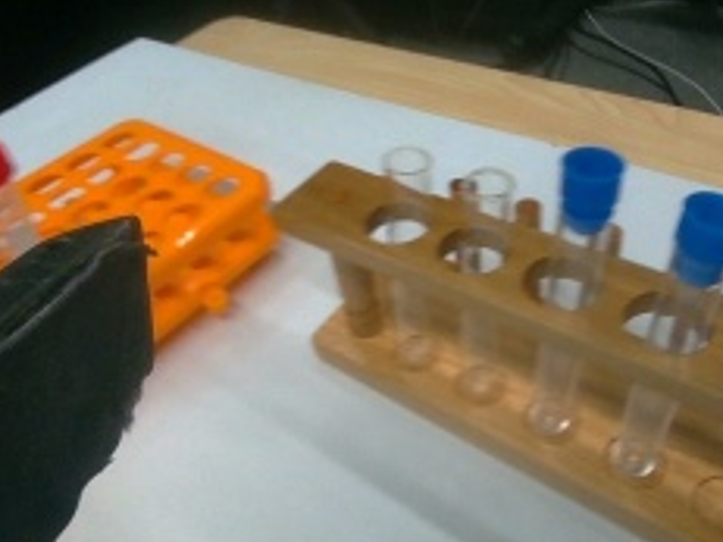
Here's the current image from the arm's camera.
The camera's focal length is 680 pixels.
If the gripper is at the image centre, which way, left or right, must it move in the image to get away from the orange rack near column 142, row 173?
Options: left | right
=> right
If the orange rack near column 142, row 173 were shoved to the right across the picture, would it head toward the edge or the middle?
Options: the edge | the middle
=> the middle
